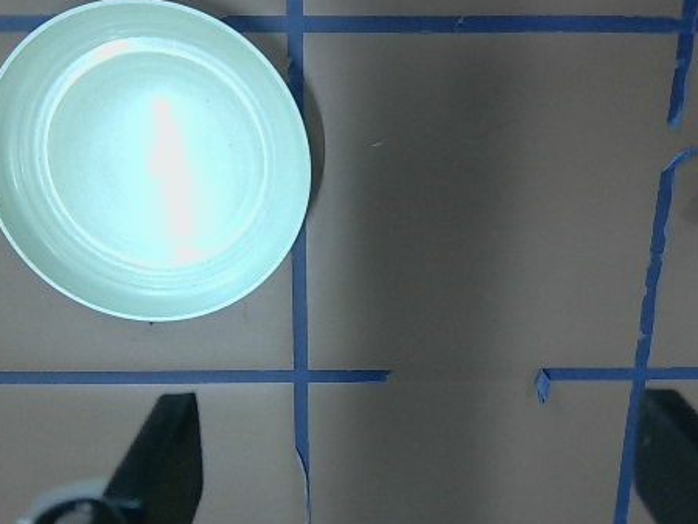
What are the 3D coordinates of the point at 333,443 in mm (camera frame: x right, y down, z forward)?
(-11, 131, 531)

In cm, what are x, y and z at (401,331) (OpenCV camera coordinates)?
(3.6, 4.8, 50.1)

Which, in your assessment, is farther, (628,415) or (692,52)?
(628,415)

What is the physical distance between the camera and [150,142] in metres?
0.453

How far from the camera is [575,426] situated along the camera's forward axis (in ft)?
1.726

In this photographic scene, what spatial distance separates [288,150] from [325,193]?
0.041 meters

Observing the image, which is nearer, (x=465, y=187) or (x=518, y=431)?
(x=465, y=187)

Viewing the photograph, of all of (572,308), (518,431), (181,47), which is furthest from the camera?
(518,431)

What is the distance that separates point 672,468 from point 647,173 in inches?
14.70

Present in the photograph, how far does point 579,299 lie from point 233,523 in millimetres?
303

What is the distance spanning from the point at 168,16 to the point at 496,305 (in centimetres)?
27.8

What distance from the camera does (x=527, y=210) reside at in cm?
47.2

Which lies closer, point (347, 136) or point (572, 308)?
point (347, 136)

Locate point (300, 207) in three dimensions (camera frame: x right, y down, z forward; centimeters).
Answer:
(-3.0, -3.4, 44.9)

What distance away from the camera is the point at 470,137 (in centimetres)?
45.6

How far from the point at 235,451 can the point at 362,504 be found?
0.103 meters

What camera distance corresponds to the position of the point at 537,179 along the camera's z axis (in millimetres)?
465

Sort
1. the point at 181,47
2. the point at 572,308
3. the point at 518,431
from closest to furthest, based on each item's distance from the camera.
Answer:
the point at 181,47 < the point at 572,308 < the point at 518,431

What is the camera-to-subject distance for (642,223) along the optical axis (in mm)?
475

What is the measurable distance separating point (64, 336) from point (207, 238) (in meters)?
0.126

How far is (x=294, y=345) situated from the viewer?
50.5 centimetres

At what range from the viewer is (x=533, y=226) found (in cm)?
47.5

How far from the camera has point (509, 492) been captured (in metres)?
0.545
